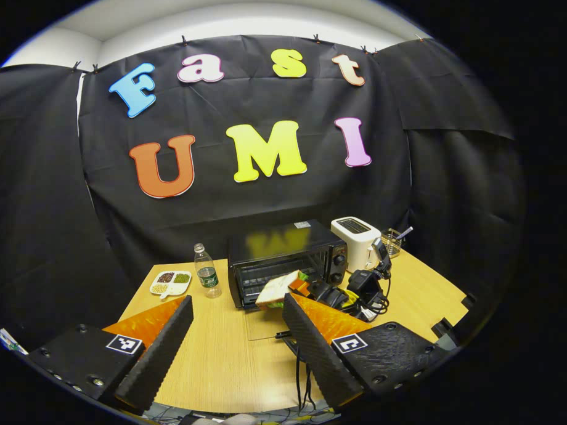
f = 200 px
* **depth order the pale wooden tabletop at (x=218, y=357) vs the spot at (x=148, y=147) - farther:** the spot at (x=148, y=147)
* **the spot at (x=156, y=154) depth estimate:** 70.4 centimeters
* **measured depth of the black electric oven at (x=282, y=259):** 49.2 centimeters
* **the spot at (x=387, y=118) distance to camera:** 92.1 centimeters
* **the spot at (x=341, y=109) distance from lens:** 86.9 centimeters
